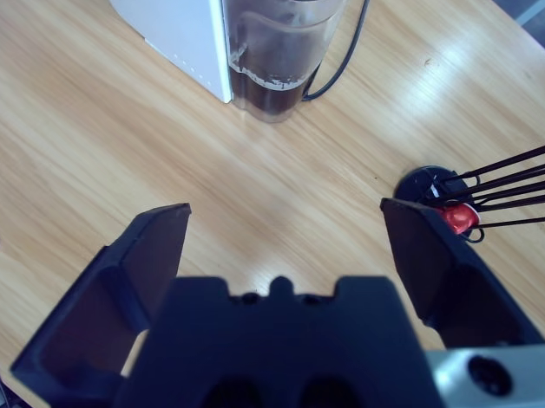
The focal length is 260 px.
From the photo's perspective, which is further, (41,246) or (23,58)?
(23,58)

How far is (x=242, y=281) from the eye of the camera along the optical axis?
0.287 m

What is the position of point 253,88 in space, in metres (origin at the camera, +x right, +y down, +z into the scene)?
(-0.018, -0.115, 0.263)

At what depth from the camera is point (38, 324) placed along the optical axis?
0.256 metres

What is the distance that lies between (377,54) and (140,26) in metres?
0.296

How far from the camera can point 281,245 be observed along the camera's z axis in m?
0.299

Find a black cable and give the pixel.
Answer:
(347, 58)

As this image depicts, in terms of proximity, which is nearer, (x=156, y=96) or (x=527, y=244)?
(x=156, y=96)

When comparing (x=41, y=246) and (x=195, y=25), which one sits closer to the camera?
(x=195, y=25)

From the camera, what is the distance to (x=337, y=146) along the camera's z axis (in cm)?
32.6

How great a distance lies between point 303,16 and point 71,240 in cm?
30.0

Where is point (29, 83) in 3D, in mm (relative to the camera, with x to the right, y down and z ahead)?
(-276, -137, 296)

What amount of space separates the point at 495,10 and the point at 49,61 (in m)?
0.636

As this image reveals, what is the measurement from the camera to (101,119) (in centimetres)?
29.9

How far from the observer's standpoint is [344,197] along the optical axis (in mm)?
317

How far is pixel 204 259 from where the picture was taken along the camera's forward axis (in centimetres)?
28.7

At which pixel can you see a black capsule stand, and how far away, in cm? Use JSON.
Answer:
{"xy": [443, 196], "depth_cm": 29.8}

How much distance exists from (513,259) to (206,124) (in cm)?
43.6

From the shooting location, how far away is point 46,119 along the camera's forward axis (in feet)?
0.958
